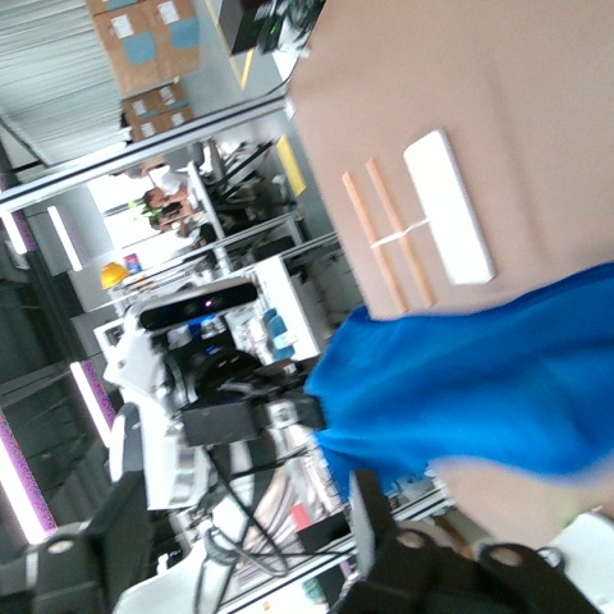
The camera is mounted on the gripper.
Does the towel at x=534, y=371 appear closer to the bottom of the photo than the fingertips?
No.

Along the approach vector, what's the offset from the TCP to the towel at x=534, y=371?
I'd say 6.0 in.

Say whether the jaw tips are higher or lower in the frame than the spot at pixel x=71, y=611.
The jaw tips are higher in the frame.

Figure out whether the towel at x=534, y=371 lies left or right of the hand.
Looks like right.

